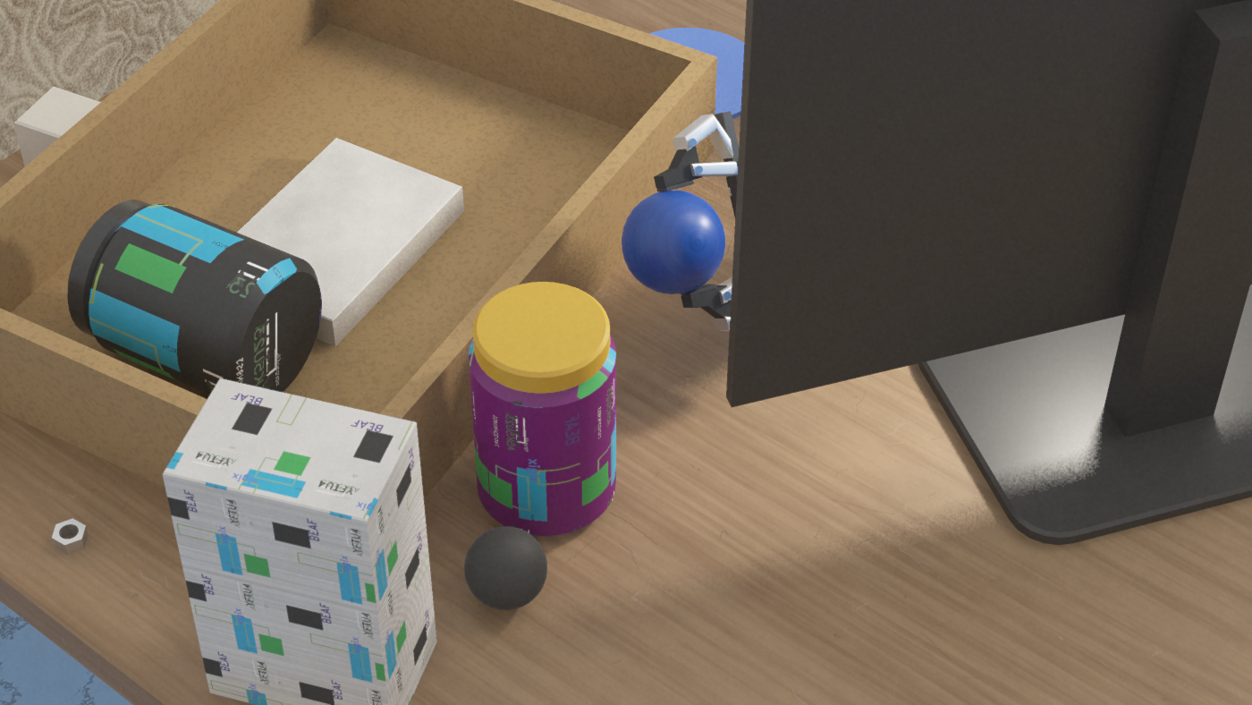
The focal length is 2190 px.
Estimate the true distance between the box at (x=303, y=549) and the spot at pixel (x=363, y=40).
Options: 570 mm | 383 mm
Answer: 570 mm
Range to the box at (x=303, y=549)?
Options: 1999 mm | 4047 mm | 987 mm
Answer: 987 mm
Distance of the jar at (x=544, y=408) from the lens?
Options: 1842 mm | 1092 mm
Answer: 1092 mm
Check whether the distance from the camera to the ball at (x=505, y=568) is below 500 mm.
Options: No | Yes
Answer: No
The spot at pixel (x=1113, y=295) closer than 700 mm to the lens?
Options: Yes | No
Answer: No
